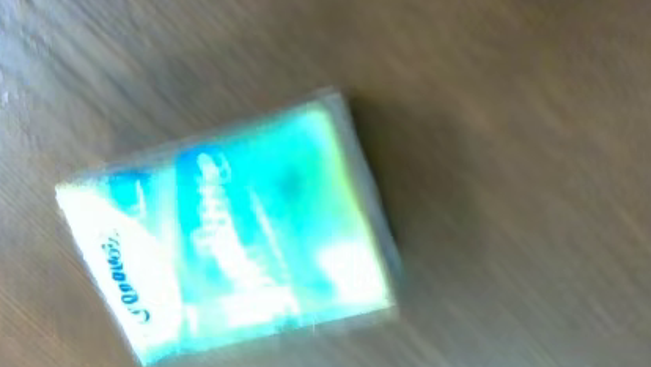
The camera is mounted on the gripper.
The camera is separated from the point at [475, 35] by 0.133m.
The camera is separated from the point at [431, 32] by 0.134m.
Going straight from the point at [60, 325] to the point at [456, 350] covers 0.130m.
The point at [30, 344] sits 0.175m from the camera.
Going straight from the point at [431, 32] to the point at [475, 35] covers 0.011m.
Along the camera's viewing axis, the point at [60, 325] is 0.172m out.
